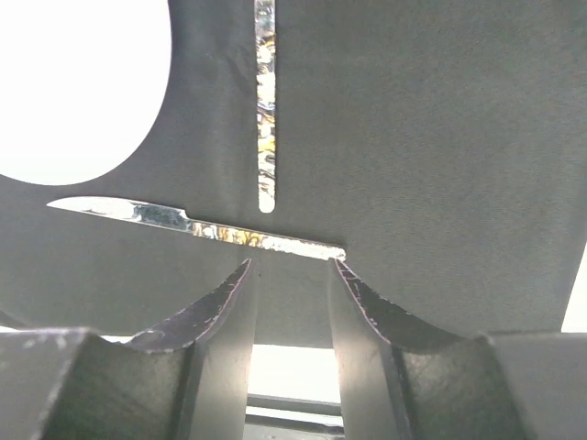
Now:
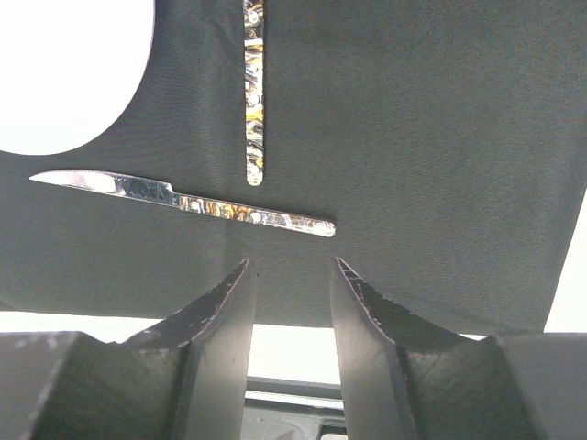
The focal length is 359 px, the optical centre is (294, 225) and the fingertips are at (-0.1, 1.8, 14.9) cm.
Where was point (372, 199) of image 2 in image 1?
[382, 225]
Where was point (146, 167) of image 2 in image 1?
[160, 194]
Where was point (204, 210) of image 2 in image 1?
[216, 236]
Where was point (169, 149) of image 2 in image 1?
[183, 178]
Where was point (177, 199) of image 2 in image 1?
[191, 225]
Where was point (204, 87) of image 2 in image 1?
[217, 119]
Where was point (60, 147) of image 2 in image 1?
[79, 177]
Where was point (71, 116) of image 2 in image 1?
[91, 147]
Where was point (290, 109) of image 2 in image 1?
[301, 139]
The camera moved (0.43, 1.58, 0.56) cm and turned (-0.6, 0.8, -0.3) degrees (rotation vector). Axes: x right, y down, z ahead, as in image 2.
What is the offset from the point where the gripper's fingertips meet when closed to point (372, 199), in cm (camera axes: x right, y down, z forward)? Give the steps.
Same point in image 1: (382, 225)
Lens distortion: small
Corrected for the turn = (382, 225) rotated by (0.6, -0.8, 0.3) degrees = (377, 222)
Parallax in y = 222 - 199 = 23 px
Pixels from centre = 222 - 225 = -3 px
Depth = (focal length * move down - pixels from centre * move ahead) / parallax = (359 * 1.58 - (-3) * 0.56) / 23 = (567.22 - (-1.68)) / 23 = 568.9 / 23 = 24.7 cm
Right of the camera = (x - centre x) * depth / focal length = (372 - 294) * 24.7 / 359 = 5.4 cm
Down from the camera = (y - centre y) * depth / focal length = (199 - 225) * 24.7 / 359 = -1.8 cm
From the fingertips = (right, down, depth) - fingertips = (5.4, -1.8, 24.7) - (-0.1, 1.8, 14.9) = (5.5, -3.6, 9.8) cm
Between the fingers? no
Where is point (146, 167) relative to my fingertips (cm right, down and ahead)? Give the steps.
Same point in image 1: (160, 194)
Lens distortion: small
Corrected for the turn = (160, 194) rotated by (0.6, -0.8, 0.3) degrees = (154, 189)
Parallax in y = 189 - 167 = 22 px
Pixels from centre = 189 - 225 = -36 px
Depth = (focal length * move down - pixels from centre * move ahead) / parallax = (359 * 1.58 - (-36) * 0.56) / 22 = (567.22 - (-20.16)) / 22 = 587.38 / 22 = 26.7 cm
Right of the camera = (x - centre x) * depth / focal length = (146 - 294) * 26.7 / 359 = -11.0 cm
Down from the camera = (y - centre y) * depth / focal length = (167 - 225) * 26.7 / 359 = -4.3 cm
From the fingertips = (right, down, depth) - fingertips = (-11.0, -4.3, 26.7) - (-0.1, 1.8, 14.9) = (-10.9, -6.1, 11.8) cm
Between the fingers? no
